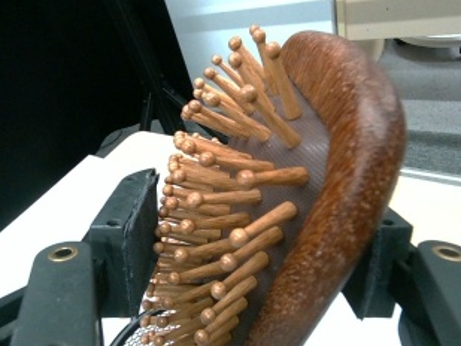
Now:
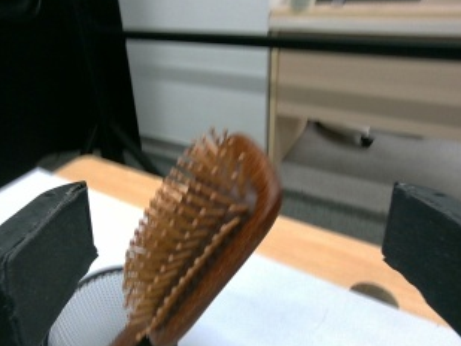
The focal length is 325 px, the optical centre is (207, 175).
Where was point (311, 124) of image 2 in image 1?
[389, 44]
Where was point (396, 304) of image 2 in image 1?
out of view
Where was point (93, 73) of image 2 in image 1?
[136, 39]
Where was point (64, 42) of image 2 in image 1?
[101, 12]
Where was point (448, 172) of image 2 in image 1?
out of view
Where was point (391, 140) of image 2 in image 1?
out of view
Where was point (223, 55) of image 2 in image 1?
out of view
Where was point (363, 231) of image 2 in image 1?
out of view
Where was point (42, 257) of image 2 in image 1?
on the gripper
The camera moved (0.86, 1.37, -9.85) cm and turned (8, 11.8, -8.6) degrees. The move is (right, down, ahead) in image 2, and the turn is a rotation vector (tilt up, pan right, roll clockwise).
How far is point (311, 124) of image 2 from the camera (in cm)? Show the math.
Match in image 1: (389, 44)
Lens distortion: small
Corrected for the turn = (389, 44) rotated by (-8, -11.8, 8.6) degrees = (316, 123)
Disparity in x = 316 − 311 = 5 px, too small to triangulate
Depth by eye ≈ 204.3 cm
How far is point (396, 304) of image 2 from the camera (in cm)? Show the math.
Match in image 1: out of view, so can't triangulate
Depth by eye ≈ 33.1 cm
